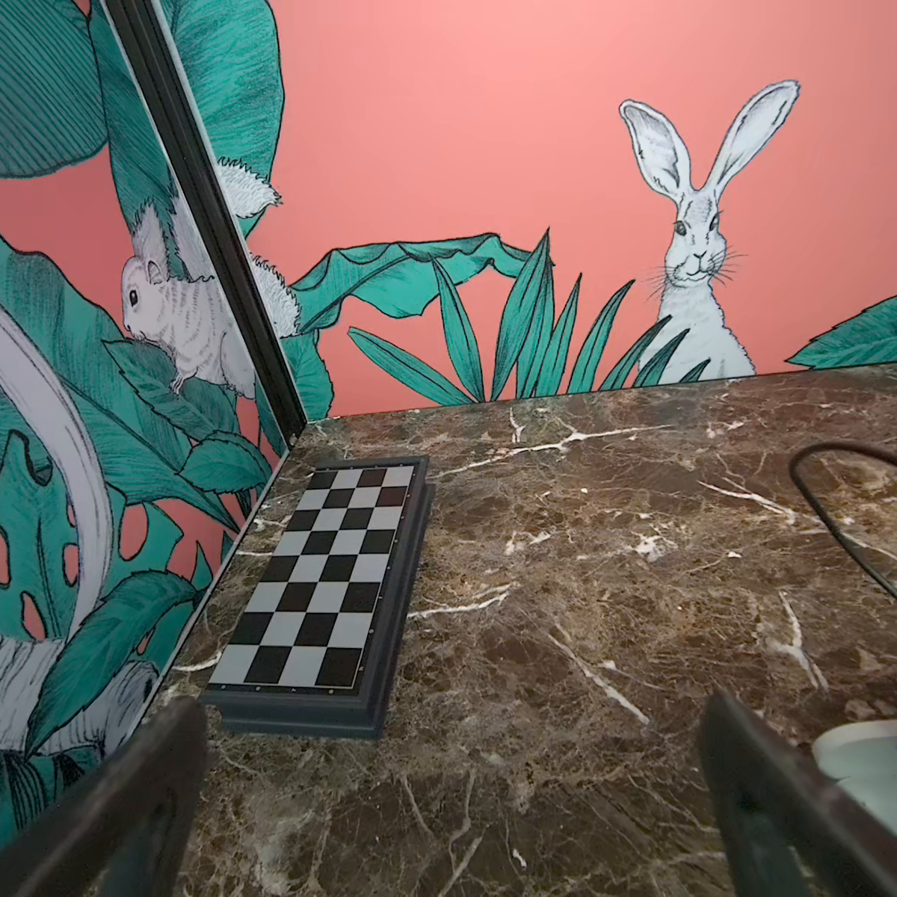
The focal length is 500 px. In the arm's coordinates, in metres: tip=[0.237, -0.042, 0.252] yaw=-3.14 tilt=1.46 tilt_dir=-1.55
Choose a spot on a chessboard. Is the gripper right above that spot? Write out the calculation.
Chessboard: pixel (305, 670)
Going straight down, the gripper lands: below the image
Gap right in the image ≈ -0.131 m
Gap up in the image ≈ 0.161 m
Image right, in the arm's axes = (cos(yaw), sin(yaw)) = (cos(-3.14), sin(-3.14)) = (-1.000, -0.002)
Image up, in the arm's axes = (-sin(yaw), cos(yaw)) = (0.002, -1.000)
Move = gap right * image right + gap up * image up = -0.131 * (-1.000, -0.002) + 0.161 * (0.002, -1.000) = (0.131, -0.161) m
Target = tip + move = (0.237, -0.042) + (0.131, -0.161) = (0.368, -0.203) m
Length of the move = sqrt(0.131^2 + (-0.161)^2) = 0.208 m
Lined up (within 0.02 m)? 0.208 >= 0.02, so no
